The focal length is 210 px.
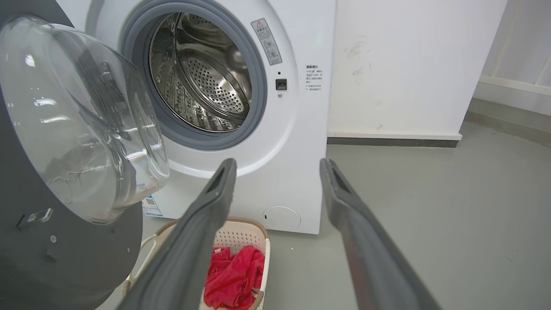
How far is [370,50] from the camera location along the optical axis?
86.8 cm

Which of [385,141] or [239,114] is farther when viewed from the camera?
[385,141]

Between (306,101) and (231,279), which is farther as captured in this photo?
(231,279)

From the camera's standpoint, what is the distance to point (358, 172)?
933 mm

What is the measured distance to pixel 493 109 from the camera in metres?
1.201

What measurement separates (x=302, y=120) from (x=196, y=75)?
0.593 meters

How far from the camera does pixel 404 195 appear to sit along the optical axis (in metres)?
0.799

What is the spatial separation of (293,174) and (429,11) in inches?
32.15

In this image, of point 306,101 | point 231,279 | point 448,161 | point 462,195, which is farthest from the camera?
point 448,161

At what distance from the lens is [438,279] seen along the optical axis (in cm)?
54.1

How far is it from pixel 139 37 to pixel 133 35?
0.049 ft

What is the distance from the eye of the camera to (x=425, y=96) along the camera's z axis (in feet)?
3.049

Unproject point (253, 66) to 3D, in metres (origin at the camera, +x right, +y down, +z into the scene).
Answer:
(-0.040, -0.172, 0.423)

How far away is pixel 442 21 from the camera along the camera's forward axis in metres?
0.773

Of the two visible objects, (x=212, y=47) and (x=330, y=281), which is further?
(x=212, y=47)

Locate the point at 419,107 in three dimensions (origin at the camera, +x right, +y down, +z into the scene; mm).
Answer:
(666, -204, 958)

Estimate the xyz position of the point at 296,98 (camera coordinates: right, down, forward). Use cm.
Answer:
(4.8, -11.0, 43.5)

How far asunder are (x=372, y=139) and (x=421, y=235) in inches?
21.05

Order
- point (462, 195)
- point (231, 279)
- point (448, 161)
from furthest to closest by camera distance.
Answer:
1. point (448, 161)
2. point (462, 195)
3. point (231, 279)

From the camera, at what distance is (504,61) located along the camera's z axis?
110.0 centimetres

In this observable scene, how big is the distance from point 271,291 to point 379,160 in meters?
0.734

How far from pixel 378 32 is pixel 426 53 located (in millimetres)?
218

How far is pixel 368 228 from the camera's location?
0.069 metres
